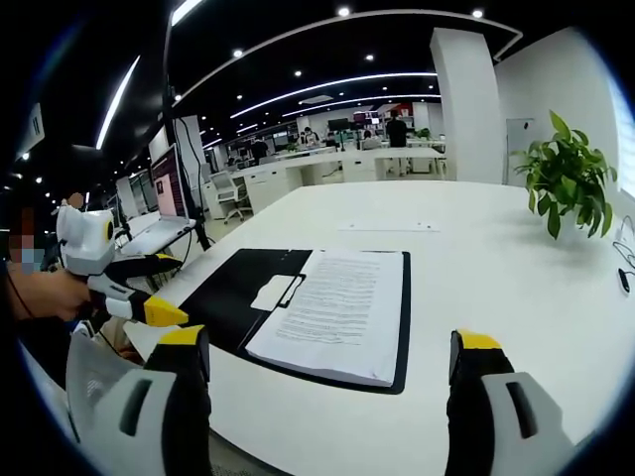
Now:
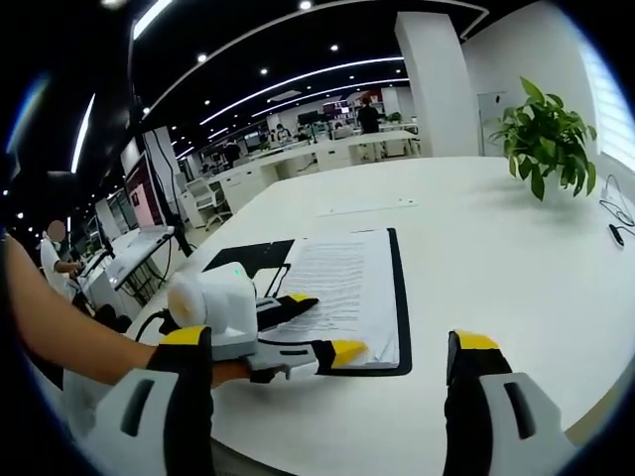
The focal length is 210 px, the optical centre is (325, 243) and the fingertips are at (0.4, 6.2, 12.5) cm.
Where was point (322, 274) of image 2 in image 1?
[336, 289]
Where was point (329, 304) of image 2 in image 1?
[338, 319]
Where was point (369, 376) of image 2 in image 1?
[366, 391]
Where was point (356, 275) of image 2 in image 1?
[367, 294]
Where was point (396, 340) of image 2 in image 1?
[394, 362]
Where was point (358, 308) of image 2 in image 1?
[365, 327]
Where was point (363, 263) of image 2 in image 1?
[375, 283]
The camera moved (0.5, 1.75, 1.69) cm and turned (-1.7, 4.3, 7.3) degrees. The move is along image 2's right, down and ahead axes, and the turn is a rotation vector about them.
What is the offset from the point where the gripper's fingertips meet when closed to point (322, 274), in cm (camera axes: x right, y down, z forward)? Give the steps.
Match in image 1: (336, 289)
Lens distortion: small
Corrected for the turn = (336, 289) rotated by (1.7, -4.3, -7.3) degrees = (326, 282)
Parallax in y = 282 − 274 = 8 px, too small to triangulate
Depth by eye ≈ 35.6 cm
Right of the camera = (x − centre x) × depth / focal length = (322 − 325) × 35.6 / 210 = -0.5 cm
Down from the camera = (y − centre y) × depth / focal length = (274 − 243) × 35.6 / 210 = 5.3 cm
Offset = (right, down, depth) − fingertips = (-0.5, 5.3, 35.6) − (0.4, 6.2, 12.5) = (-0.9, -0.9, 23.1) cm
Would closing now pinch that exact spot? no
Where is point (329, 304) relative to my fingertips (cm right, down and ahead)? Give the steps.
Match in image 1: (338, 319)
Lens distortion: small
Corrected for the turn = (338, 319) rotated by (1.7, -4.3, -7.3) degrees = (331, 311)
Parallax in y = 311 − 304 = 7 px, too small to triangulate
Depth by eye ≈ 29.2 cm
Right of the camera ≈ 0.6 cm
Down from the camera ≈ 8.9 cm
Offset = (right, down, depth) − fingertips = (0.6, 8.9, 29.2) − (0.4, 6.2, 12.5) = (0.2, 2.7, 16.7) cm
Would closing now pinch that exact spot? no
